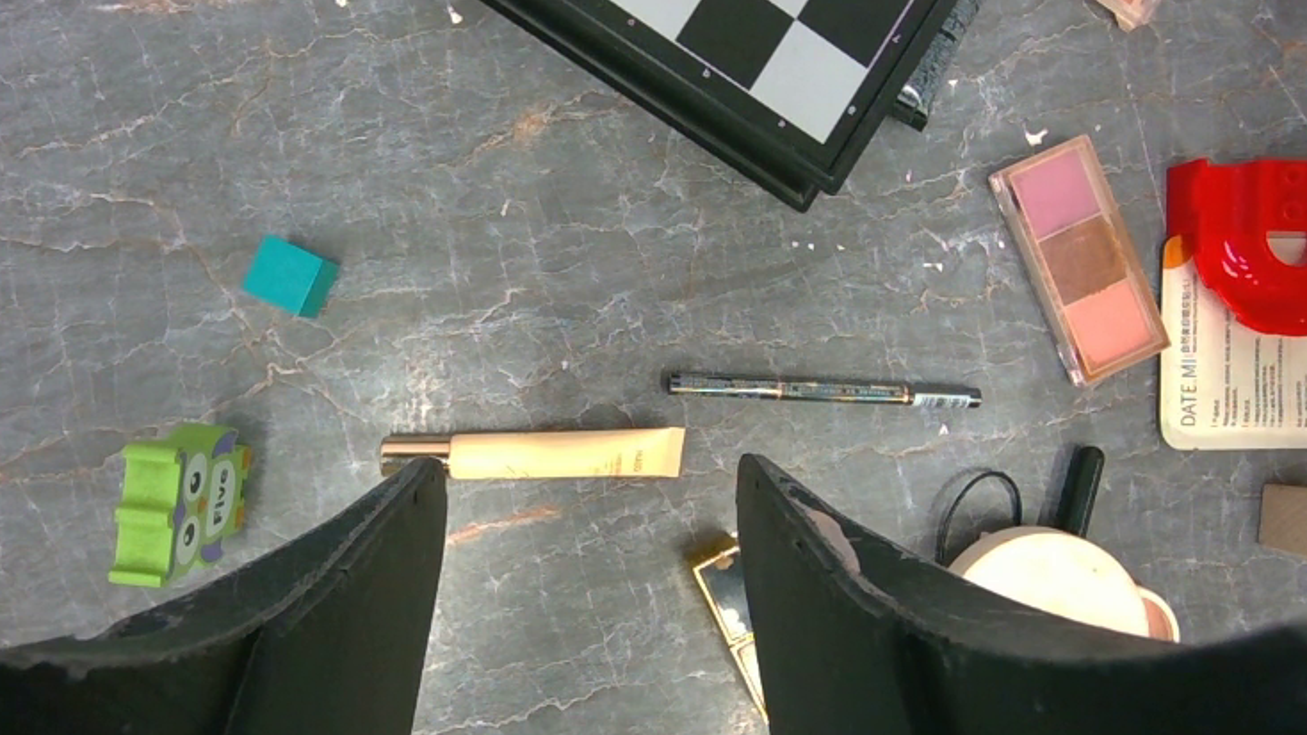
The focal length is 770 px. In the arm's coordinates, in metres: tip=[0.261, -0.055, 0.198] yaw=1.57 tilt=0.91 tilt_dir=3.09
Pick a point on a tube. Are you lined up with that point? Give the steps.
Tube: pixel (543, 456)
Going straight down, the gripper lands at: (563, 432)
Error right in the picture ≈ -0.008 m
Error up in the picture ≈ -0.009 m
Picture right, in the arm's axes = (cos(yaw), sin(yaw)) = (cos(1.57), sin(1.57)) = (0.001, 1.000)
Picture up, in the arm's axes = (-sin(yaw), cos(yaw)) = (-1.000, 0.001)
Move = error right × picture right + error up × picture up = -0.008 × (0.001, 1.000) + (-0.009) × (-1.000, 0.001) = (0.009, -0.008) m
Target = tip + move = (0.261, -0.055) + (0.009, -0.008) = (0.270, -0.063) m
Length of the move = √(0.009² + (-0.008)²) = 0.012 m
Lined up (within 0.02 m)? 0.012 < 0.02, so yes
